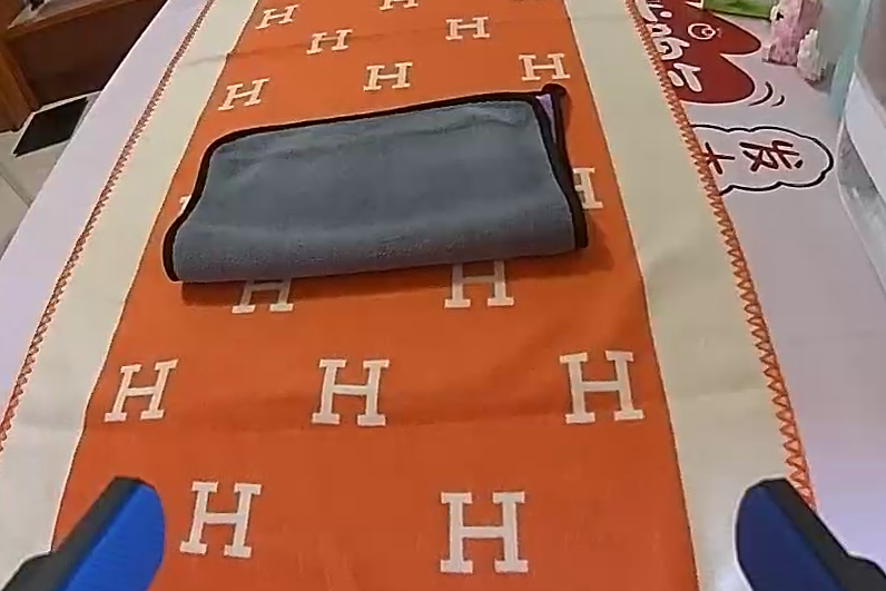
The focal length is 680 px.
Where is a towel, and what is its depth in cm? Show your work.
Location: (376, 198)
Endpoints: (170, 227), (572, 167)
Apparent size = √((572 − 170)² + (227 − 167)²) = 406 px
True size ≈ 29.9 cm
Depth = focal length × true size / apparent size = 680 × 29.9 / 406 = 50.1 cm
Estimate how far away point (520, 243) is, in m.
0.446
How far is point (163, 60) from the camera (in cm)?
73.7
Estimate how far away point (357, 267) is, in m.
0.458
